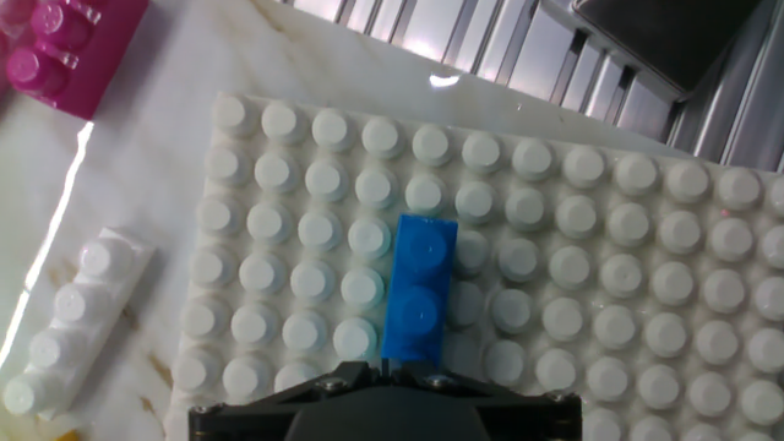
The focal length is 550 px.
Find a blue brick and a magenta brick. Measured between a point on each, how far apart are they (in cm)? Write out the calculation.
Blue brick: pixel (425, 239), depth ≈ 27.8 cm
Magenta brick: pixel (61, 69), depth ≈ 34.0 cm
Gap across the image ≈ 24.1 cm
Depth gap = 34.0 − 27.8 = 6.2 cm
Distance = √(gap across the image² + depth gap²) = √(24.1² + 6.2²) = 24.9 cm
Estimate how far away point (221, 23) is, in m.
0.384
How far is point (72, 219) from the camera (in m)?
0.380
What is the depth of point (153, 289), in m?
0.379
